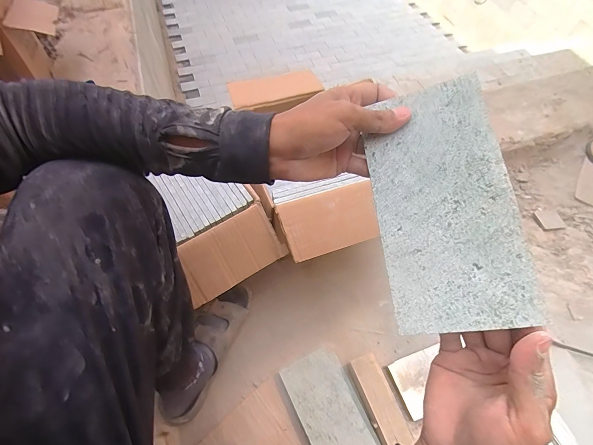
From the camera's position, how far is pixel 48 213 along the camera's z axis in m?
0.236

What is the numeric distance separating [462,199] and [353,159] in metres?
0.099

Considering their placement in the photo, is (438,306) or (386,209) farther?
(386,209)

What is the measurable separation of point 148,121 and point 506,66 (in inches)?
69.70

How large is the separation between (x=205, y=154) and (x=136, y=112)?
0.225 feet

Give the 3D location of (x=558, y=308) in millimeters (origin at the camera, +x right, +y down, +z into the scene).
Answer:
(632, 208, 752)

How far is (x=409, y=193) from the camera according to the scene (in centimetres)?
25.6

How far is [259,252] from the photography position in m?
0.547

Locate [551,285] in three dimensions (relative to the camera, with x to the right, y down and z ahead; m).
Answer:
(0.640, 0.159, 0.781)

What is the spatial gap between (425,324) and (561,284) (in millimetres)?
803

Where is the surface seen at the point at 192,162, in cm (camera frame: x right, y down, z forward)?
(-8.9, -5.2, 26.8)

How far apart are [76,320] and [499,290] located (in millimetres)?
322

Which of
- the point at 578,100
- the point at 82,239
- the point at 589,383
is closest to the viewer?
the point at 82,239

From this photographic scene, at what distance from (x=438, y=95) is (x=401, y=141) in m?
0.048

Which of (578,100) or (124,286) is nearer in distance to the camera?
(124,286)

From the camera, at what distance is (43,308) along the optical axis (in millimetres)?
244

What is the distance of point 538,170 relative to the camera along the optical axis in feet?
3.282

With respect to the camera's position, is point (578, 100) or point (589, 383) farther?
point (578, 100)

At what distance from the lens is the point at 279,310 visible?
675mm

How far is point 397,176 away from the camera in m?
0.262

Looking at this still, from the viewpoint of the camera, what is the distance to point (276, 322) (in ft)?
2.180

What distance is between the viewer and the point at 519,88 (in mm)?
1080

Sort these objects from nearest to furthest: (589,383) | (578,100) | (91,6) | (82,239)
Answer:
1. (82,239)
2. (589,383)
3. (578,100)
4. (91,6)
